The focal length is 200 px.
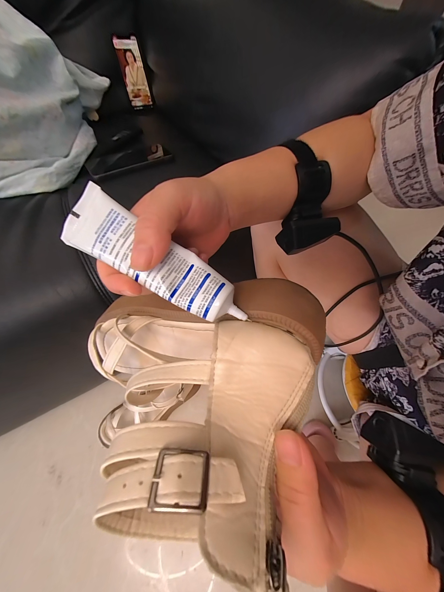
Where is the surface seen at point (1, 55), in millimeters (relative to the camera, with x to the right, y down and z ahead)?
(-336, -366, 315)

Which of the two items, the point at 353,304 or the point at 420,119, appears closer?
the point at 420,119

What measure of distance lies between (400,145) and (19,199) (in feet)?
1.75

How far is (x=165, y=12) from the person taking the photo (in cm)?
46.5

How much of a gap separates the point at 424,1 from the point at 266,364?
146.8 cm

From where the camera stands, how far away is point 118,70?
21.84 inches

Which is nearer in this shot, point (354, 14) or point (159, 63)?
point (354, 14)

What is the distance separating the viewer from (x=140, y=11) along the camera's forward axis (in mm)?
511

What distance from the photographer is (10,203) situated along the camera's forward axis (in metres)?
0.35

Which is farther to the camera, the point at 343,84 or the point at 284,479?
the point at 343,84

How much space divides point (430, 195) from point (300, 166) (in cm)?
13.3

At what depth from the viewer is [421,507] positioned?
14.9cm

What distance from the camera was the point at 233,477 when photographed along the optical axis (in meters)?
0.09

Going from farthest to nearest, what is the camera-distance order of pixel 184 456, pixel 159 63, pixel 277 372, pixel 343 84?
pixel 159 63 → pixel 343 84 → pixel 277 372 → pixel 184 456

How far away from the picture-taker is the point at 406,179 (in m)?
0.20

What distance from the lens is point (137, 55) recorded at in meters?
0.56

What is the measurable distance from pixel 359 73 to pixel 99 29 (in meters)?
0.64

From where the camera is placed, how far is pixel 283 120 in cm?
31.6

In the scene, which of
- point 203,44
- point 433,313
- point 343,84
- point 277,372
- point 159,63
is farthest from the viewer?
point 159,63

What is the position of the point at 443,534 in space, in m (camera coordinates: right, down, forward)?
(0.151, 0.163, 0.138)

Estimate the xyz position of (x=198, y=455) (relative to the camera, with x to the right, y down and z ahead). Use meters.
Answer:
(-0.010, 0.069, 0.089)

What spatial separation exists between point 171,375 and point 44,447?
24.76 inches

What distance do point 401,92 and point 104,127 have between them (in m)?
0.62
